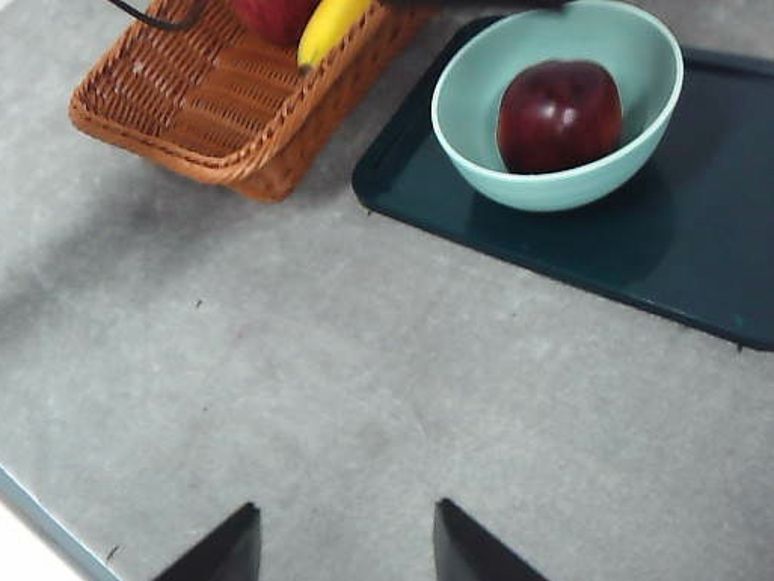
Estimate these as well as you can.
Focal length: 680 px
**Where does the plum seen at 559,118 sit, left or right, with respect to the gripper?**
From what I can see, right.

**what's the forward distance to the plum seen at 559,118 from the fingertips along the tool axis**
Looks like 9.6 inches.

